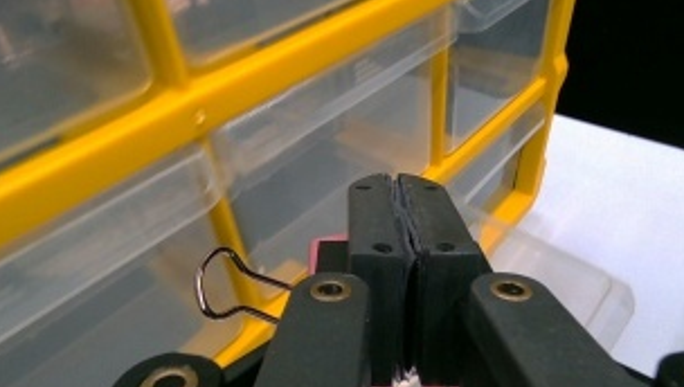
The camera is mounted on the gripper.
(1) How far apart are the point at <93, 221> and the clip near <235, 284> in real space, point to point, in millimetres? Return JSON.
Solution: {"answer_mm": 63}
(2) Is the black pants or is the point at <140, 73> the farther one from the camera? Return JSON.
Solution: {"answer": null}
